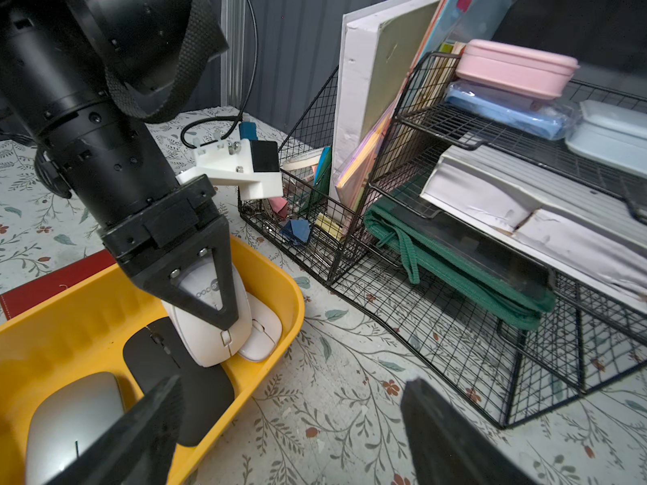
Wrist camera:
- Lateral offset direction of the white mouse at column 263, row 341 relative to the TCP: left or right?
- left
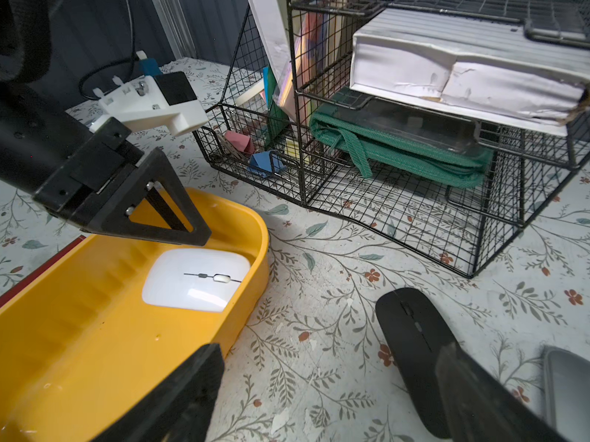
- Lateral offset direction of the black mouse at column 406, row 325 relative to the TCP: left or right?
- right
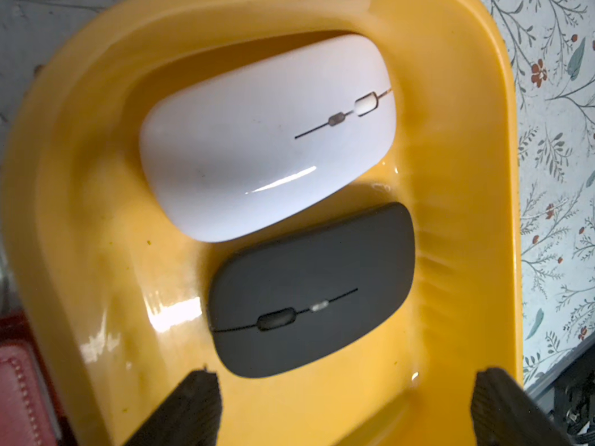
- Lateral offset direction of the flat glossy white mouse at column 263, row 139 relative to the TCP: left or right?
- left
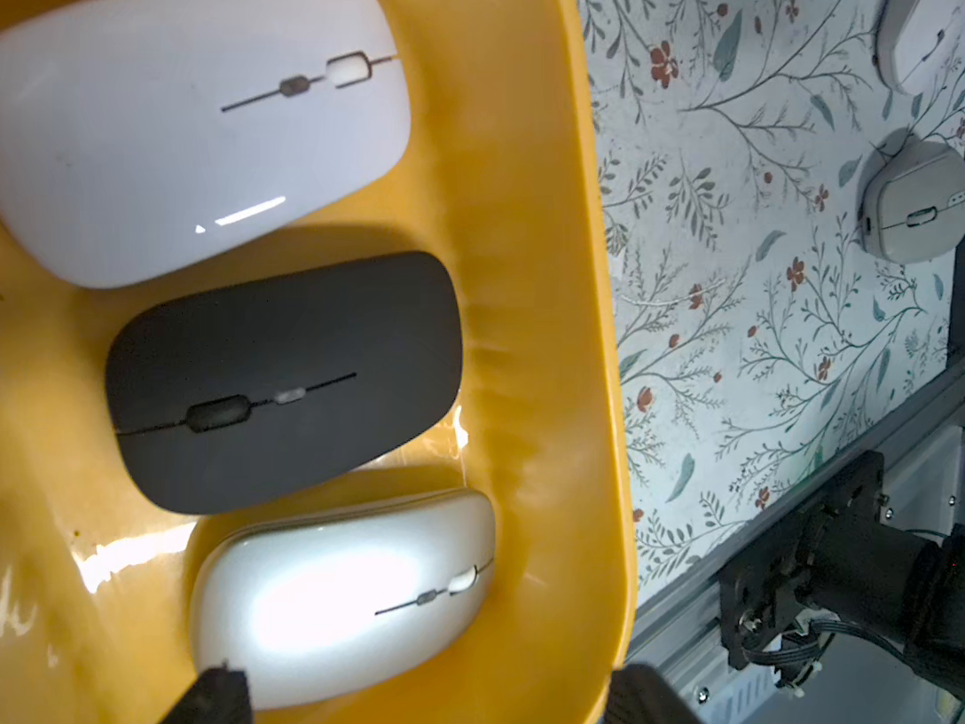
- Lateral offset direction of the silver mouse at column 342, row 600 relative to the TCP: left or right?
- left
